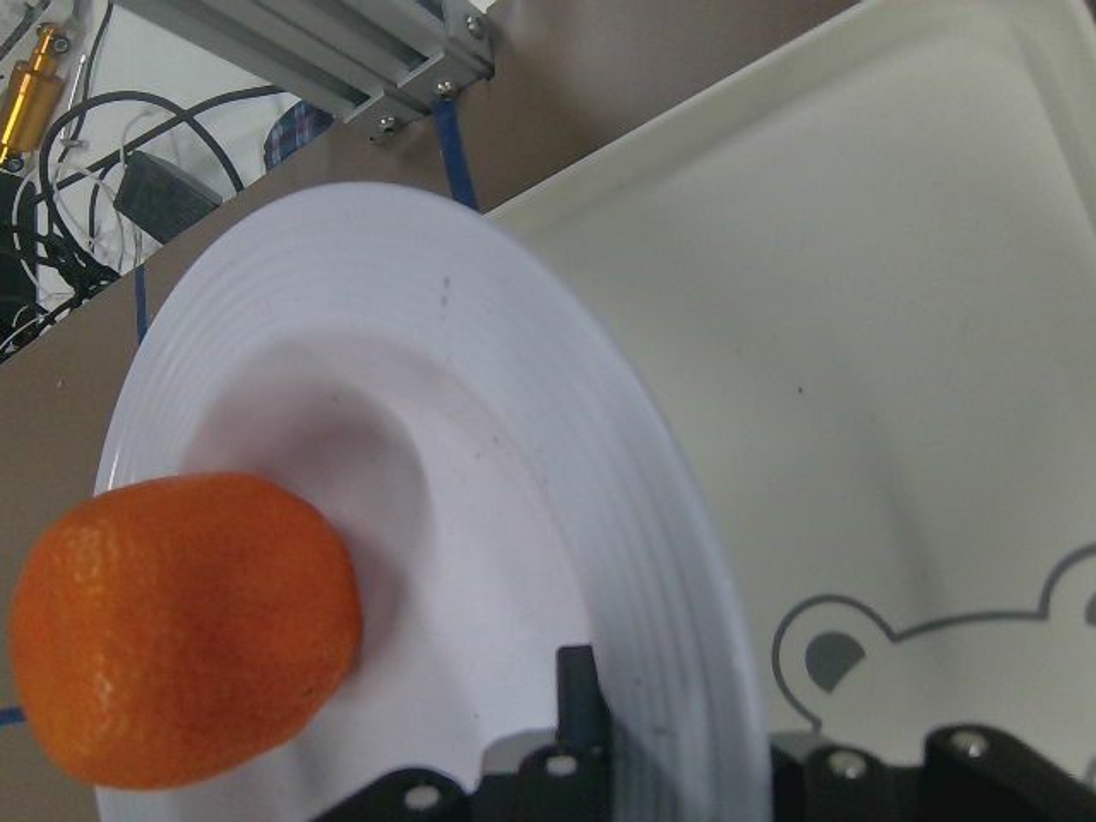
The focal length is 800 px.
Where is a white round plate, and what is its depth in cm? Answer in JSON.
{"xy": [514, 396], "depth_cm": 14.0}
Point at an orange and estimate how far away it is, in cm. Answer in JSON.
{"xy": [180, 624], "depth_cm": 16.2}
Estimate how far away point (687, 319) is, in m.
0.25
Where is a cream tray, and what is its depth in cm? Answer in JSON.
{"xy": [891, 307], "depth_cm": 21.9}
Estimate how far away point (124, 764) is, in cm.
15.8
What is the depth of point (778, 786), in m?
0.11
